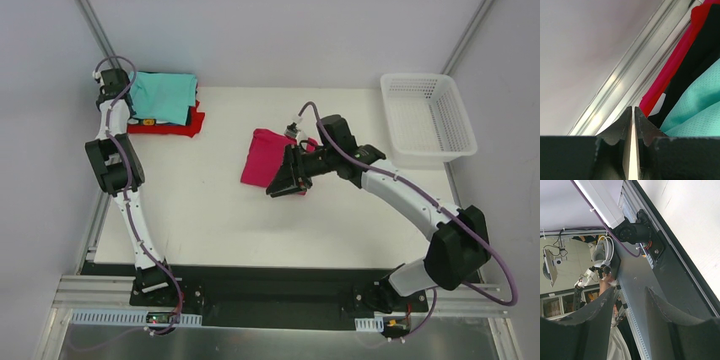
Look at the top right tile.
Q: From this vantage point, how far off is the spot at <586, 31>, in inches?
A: Looks like 9 inches.
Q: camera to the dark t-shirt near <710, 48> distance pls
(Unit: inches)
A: The dark t-shirt near <710, 48> sits about 5 inches away.
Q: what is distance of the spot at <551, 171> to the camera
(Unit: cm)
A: Its depth is about 3 centimeters.
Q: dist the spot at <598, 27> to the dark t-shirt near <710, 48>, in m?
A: I'd say 0.17 meters.
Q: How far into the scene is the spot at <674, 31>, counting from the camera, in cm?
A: It's 21 centimeters away.
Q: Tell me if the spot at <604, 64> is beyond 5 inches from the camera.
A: Yes.
